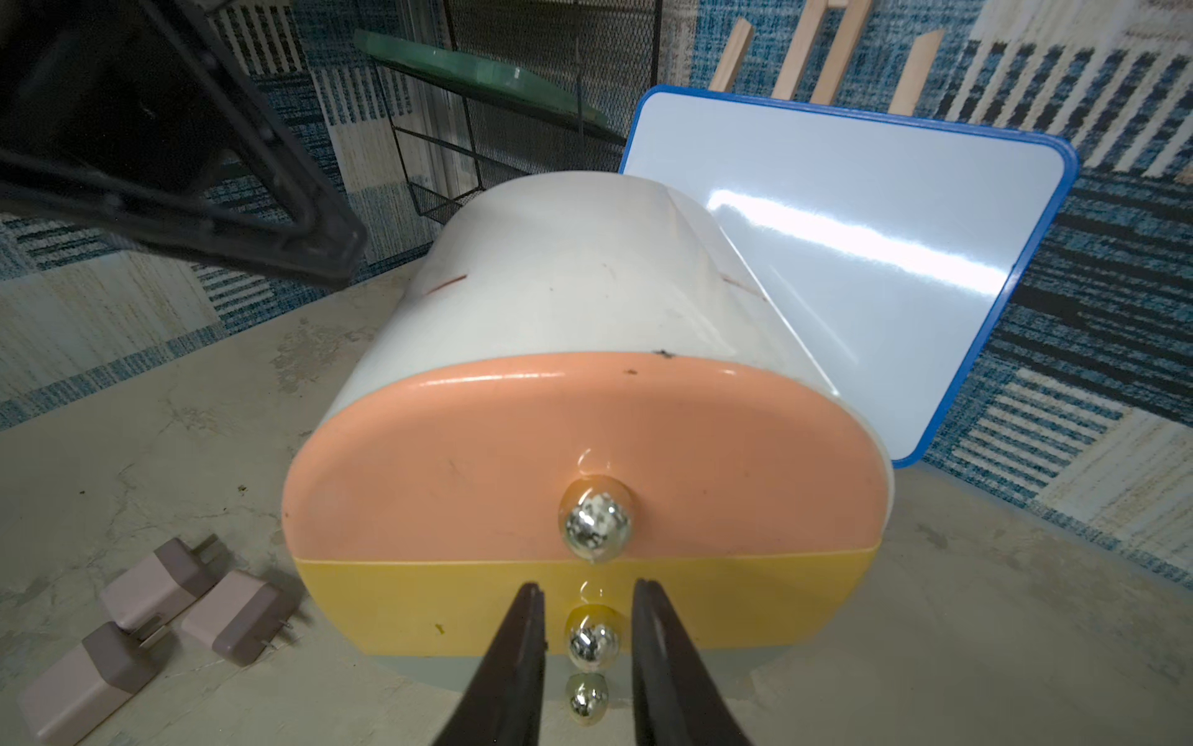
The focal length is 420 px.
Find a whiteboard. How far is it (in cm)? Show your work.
Position in the image: (884, 219)
Edges: (636, 115), (998, 313)
Apparent size = √((998 - 636)² + (313 - 115)²) = 413 px
Actual size ≈ 30.6 cm
Depth = focal length × actual size / apparent size = 420 × 30.6 / 413 = 31.1 cm
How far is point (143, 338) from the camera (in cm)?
51.8
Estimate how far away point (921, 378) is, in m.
0.292
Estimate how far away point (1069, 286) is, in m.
0.323
